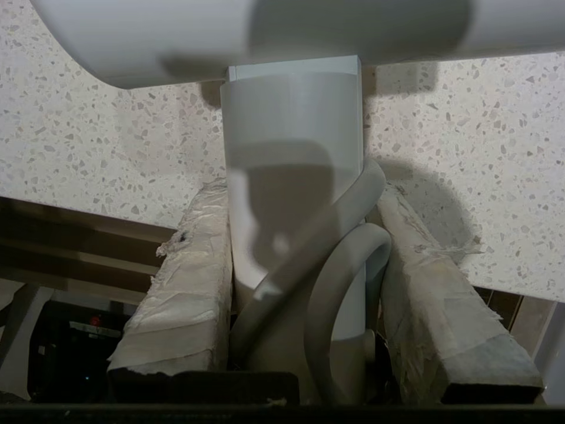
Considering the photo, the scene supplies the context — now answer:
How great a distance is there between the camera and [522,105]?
0.200m

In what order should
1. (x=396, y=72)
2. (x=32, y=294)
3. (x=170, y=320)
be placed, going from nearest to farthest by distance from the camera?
(x=170, y=320), (x=396, y=72), (x=32, y=294)

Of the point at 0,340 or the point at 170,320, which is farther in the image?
the point at 0,340

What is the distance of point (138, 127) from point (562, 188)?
234 millimetres

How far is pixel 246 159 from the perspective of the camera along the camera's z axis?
0.101 meters

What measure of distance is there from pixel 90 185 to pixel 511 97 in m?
0.231

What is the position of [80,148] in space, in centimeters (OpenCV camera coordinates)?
(-11.1, -3.5, 20.3)

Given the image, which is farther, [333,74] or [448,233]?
[448,233]

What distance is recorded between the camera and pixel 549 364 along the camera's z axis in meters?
0.511

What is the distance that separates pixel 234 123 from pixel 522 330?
0.555 m

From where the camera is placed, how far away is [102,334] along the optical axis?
0.903m

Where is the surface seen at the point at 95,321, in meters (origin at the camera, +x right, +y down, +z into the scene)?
(-0.447, 0.261, 0.882)

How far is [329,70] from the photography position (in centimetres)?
9.5

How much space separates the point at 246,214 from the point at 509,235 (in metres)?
0.178

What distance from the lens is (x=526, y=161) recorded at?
0.678 feet

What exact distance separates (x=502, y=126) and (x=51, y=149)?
24.3 centimetres

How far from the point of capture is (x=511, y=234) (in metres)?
0.216

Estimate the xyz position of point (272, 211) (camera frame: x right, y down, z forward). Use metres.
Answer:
(-0.003, 0.000, 0.102)

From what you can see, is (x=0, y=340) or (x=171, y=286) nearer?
(x=171, y=286)

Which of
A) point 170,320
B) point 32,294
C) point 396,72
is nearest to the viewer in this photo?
point 170,320

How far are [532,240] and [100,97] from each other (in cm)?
25.2

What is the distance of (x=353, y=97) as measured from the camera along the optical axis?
0.100m

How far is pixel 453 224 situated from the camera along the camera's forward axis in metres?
0.214
